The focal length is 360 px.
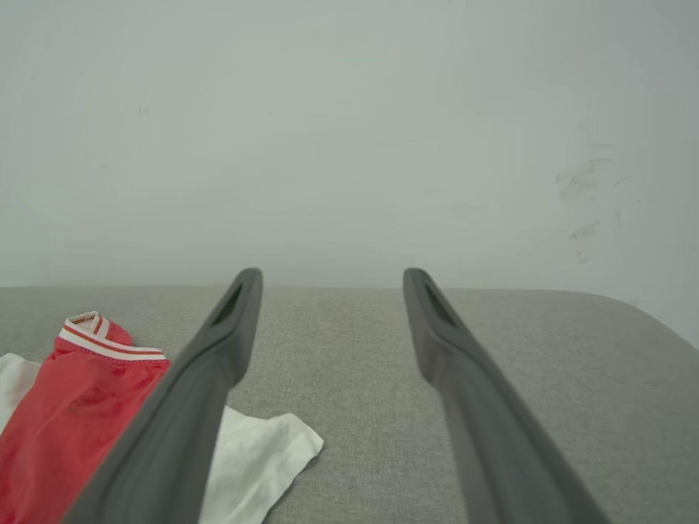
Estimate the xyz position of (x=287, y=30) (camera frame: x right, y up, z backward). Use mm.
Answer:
(-98, 362, -539)

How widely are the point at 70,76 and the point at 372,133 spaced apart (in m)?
0.544

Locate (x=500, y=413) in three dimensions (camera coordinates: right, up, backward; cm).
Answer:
(2.7, -2.7, -6.5)

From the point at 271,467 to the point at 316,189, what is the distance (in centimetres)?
48.0

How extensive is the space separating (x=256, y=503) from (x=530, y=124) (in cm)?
61.9

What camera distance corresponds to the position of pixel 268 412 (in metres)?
0.283

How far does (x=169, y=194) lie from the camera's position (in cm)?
65.2

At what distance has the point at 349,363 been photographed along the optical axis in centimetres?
33.8

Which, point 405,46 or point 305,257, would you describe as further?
point 305,257

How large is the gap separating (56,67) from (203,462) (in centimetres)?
80.5

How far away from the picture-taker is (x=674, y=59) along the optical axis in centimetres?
52.3

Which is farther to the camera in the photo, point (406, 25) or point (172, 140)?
point (172, 140)

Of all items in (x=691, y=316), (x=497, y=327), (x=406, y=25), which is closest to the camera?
(x=497, y=327)

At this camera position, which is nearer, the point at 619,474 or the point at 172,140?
the point at 619,474

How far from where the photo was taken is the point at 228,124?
23.52 inches

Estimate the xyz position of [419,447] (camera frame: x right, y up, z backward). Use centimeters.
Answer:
(4.9, -13.3, -25.7)

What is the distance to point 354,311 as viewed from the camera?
431 millimetres

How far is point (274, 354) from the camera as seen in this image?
350mm

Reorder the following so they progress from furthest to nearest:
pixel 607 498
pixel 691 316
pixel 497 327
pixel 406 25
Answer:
1. pixel 691 316
2. pixel 406 25
3. pixel 497 327
4. pixel 607 498

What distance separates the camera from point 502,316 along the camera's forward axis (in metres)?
0.423

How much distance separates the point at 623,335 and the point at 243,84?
62.9 cm

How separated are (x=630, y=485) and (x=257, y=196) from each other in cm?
60.5

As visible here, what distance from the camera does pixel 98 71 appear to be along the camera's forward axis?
0.574 meters
